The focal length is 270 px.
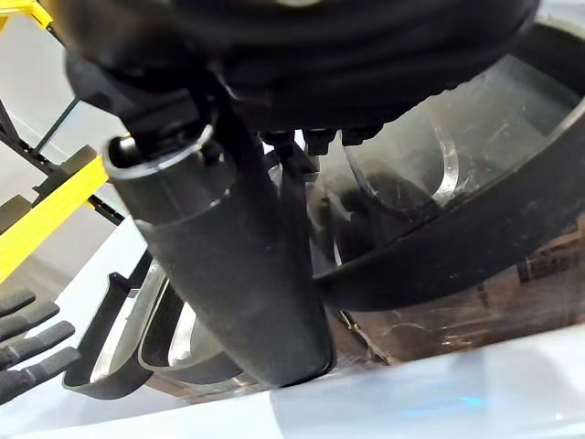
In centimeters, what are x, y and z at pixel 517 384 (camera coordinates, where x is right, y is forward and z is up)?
(7.2, 8.6, -4.9)

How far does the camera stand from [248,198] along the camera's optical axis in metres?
0.063

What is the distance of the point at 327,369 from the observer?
0.344 ft

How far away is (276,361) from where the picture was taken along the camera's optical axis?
87 millimetres

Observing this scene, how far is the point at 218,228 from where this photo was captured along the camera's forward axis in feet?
0.200

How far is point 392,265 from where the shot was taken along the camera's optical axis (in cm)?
9.7

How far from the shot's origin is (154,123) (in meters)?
0.053

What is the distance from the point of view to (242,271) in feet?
0.223

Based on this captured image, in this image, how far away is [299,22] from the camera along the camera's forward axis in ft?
0.139

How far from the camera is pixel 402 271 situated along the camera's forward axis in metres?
0.098

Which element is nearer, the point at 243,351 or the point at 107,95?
the point at 107,95

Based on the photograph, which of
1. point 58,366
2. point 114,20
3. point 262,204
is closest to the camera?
point 114,20

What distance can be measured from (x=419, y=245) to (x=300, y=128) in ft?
0.190

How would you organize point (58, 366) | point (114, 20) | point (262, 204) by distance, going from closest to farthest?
point (114, 20)
point (262, 204)
point (58, 366)

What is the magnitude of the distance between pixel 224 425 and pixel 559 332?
12.7cm

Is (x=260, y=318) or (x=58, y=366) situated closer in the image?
(x=260, y=318)

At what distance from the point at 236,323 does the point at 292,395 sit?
0.177ft

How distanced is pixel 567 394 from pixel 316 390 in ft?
0.255

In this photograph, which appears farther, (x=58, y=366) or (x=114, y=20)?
(x=58, y=366)

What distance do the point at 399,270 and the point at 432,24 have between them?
7.4 centimetres

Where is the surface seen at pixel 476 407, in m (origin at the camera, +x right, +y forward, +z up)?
(0.059, 0.086, -0.057)

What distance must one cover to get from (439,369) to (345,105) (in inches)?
3.67

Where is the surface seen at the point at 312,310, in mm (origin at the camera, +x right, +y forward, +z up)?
(7, 85, -26)
